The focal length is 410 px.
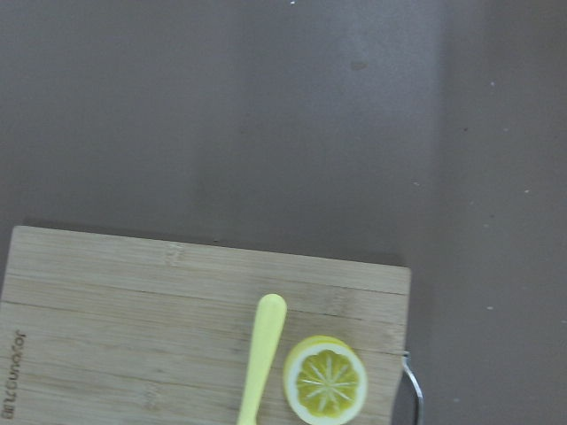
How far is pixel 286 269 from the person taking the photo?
0.32 m

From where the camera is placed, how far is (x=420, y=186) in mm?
334

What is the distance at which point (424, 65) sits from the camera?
1.129 feet

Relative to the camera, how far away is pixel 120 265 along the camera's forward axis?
1.112ft

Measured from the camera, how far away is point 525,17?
34.1cm

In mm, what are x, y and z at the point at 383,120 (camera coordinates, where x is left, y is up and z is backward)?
(-82, 76, -342)

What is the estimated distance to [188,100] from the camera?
1.180 ft

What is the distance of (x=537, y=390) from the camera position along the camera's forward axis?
12.22 inches

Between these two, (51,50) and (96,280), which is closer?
(96,280)

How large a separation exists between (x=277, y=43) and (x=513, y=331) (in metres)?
0.30

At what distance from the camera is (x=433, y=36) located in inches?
13.63

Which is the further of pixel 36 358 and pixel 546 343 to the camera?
pixel 36 358

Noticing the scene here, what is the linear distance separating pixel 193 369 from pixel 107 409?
7.8cm

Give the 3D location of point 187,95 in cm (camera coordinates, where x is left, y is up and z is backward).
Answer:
(8.6, 10.2, -36.0)

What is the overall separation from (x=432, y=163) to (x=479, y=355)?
15.5 centimetres

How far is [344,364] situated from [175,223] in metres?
0.18

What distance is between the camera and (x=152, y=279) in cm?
33.4

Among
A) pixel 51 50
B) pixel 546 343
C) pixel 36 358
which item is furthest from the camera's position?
pixel 51 50

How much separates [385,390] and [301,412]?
6.5 cm

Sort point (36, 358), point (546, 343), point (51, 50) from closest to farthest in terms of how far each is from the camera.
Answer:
point (546, 343) → point (36, 358) → point (51, 50)

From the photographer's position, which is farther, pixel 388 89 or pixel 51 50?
pixel 51 50

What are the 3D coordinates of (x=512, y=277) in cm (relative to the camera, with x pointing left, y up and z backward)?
(-17.8, -5.2, -32.0)

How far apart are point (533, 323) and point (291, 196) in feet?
0.70
